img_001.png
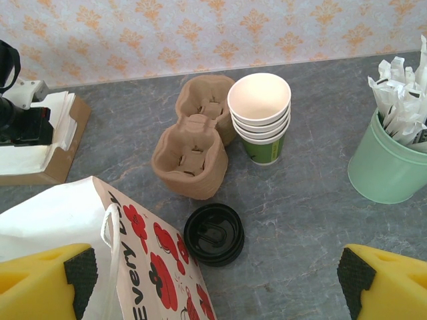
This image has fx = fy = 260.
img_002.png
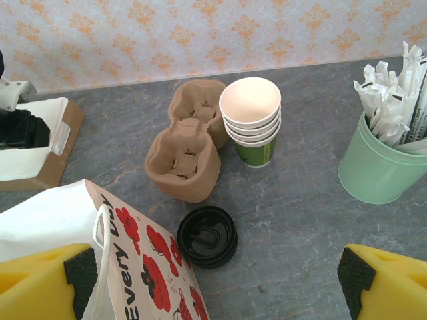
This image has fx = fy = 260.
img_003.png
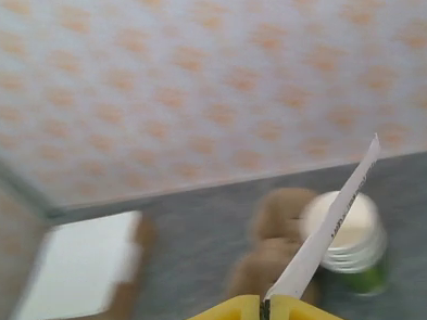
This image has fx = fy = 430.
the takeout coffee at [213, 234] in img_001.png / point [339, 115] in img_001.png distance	33.5 centimeters
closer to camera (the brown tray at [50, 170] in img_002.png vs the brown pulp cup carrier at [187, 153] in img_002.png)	The brown pulp cup carrier
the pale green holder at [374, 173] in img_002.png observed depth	35.6 centimeters
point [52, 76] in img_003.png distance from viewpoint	81.0 centimeters
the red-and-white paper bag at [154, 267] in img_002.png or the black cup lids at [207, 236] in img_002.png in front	The red-and-white paper bag
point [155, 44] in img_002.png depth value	60.8 centimeters
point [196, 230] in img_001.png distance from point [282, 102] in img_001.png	23.3 centimeters
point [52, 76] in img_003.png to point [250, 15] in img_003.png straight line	39.4 centimeters
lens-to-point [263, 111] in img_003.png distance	75.8 centimeters
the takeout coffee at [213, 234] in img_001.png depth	41.0 centimeters
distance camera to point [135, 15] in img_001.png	55.6 centimeters
